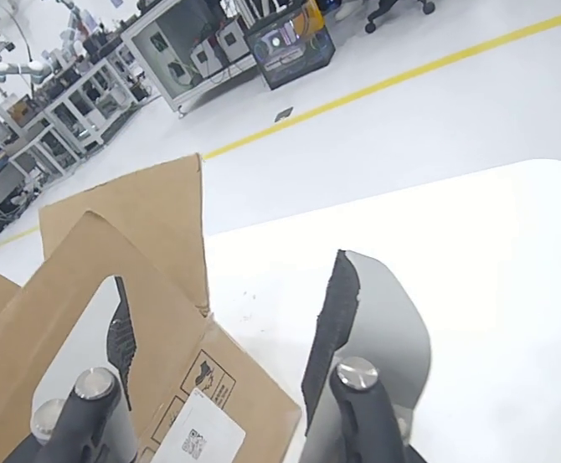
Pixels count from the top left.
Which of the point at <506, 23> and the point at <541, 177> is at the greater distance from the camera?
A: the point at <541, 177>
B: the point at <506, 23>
B
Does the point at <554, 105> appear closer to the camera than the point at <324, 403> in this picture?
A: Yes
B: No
B
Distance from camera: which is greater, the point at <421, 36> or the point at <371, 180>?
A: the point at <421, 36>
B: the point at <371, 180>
A
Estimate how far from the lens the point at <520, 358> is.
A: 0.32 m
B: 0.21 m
A
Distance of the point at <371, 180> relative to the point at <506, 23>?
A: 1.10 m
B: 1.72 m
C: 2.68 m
A
